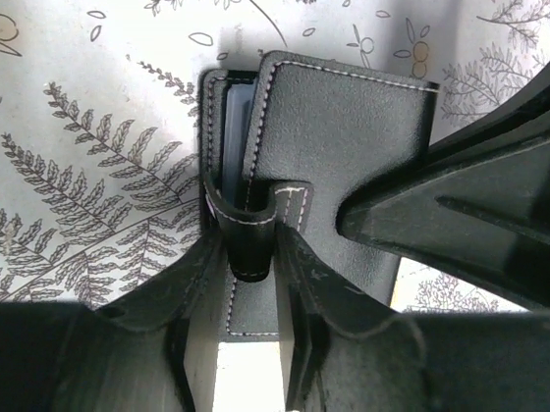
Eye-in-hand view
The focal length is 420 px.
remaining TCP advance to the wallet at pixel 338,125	25 millimetres
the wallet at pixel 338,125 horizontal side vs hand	right
